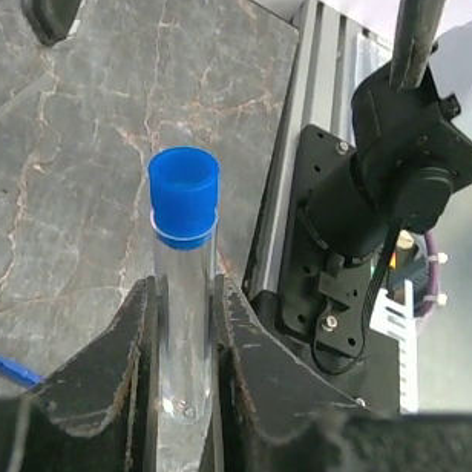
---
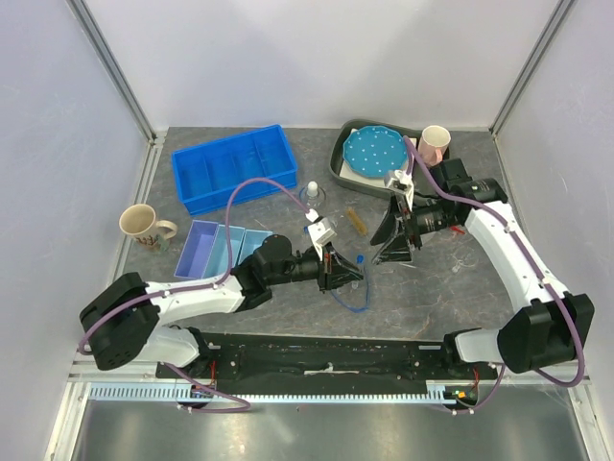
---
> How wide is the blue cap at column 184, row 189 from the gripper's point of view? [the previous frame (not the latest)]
0.5 inches
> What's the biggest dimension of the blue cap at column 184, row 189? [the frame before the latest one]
0.7 inches
